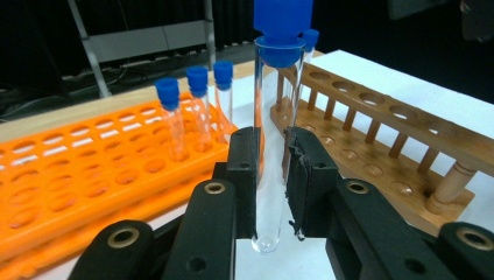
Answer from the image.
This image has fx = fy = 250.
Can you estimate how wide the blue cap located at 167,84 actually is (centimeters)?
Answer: About 1.4 cm.
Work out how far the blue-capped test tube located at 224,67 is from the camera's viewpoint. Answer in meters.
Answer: About 0.198 m.
